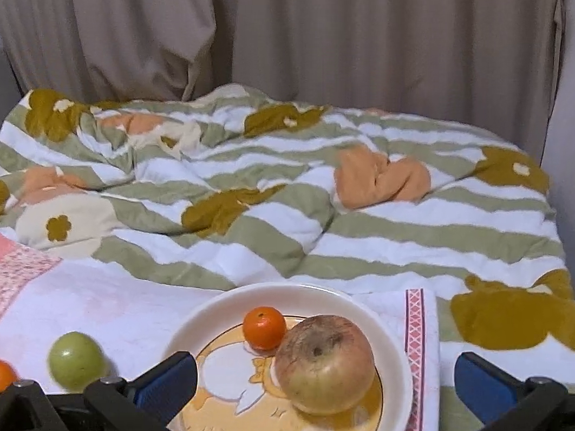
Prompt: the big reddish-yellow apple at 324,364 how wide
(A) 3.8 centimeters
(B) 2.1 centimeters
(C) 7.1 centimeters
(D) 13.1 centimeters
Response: C

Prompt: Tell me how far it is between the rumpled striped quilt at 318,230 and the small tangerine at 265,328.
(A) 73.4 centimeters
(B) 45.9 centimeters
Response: B

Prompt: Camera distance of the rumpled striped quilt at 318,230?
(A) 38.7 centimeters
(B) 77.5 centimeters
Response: B

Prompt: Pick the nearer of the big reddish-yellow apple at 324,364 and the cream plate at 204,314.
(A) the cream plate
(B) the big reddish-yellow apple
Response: B

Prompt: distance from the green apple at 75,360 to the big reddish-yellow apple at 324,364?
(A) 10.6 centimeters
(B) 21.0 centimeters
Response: B

